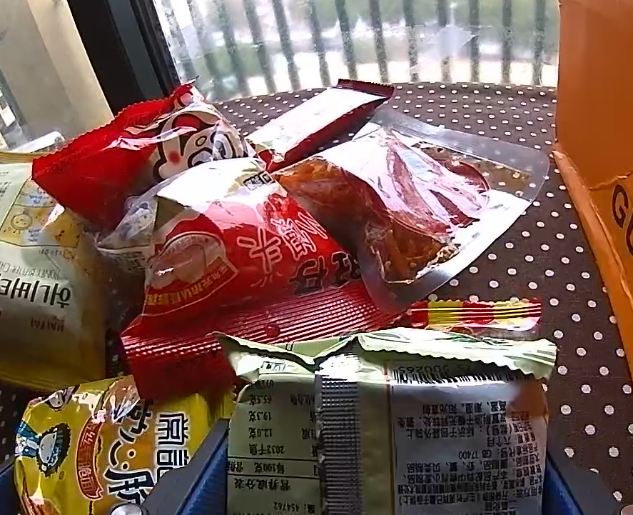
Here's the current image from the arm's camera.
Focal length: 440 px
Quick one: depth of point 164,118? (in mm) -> 187 mm
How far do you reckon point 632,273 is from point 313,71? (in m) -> 0.503 m
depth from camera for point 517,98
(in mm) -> 286 mm
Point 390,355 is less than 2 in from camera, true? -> Nope
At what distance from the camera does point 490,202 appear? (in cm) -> 20.1 cm
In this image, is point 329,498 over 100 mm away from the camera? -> Nope
